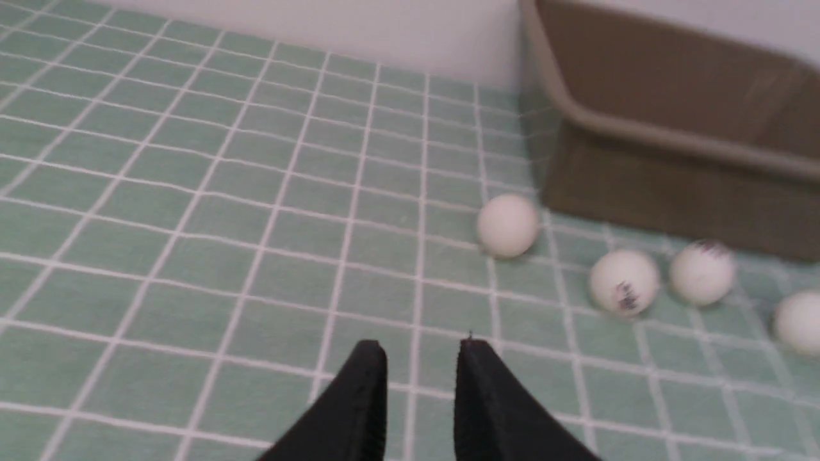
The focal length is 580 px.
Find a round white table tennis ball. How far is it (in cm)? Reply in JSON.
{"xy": [508, 216], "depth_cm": 36.7}
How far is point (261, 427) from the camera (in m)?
0.258
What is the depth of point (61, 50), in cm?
45.2
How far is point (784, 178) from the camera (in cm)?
38.8
